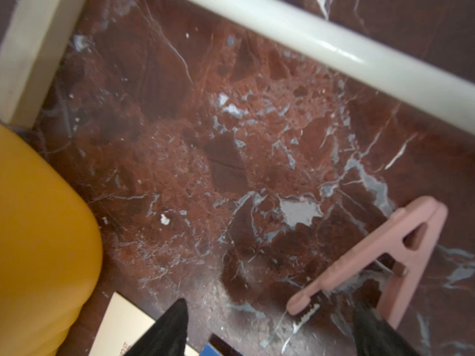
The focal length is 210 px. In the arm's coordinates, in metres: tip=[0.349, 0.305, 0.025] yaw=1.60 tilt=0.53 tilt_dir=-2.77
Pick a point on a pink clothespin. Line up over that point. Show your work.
Pink clothespin: at (422, 217)
Going straight down, the gripper lands at: (276, 292)
Offset right in the image ≈ 0.065 m
Offset up in the image ≈ 0.039 m
Image right, in the arm's axes = (cos(yaw), sin(yaw)) = (cos(1.60), sin(1.60)) = (-0.029, 1.000)
Image up, in the arm's axes = (-sin(yaw), cos(yaw)) = (-1.000, -0.029)
Move = offset right × image right + offset up × image up = 0.065 × (-0.029, 1.000) + 0.039 × (-1.000, -0.029) = (-0.041, 0.064) m
New position = tip + move = (0.349, 0.305) + (-0.041, 0.064) = (0.308, 0.369) m
Length of the move = √((-0.041)² + 0.064²) = 0.076 m
Lined up already (within 0.02 m)? 0.076 ≥ 0.02, so no
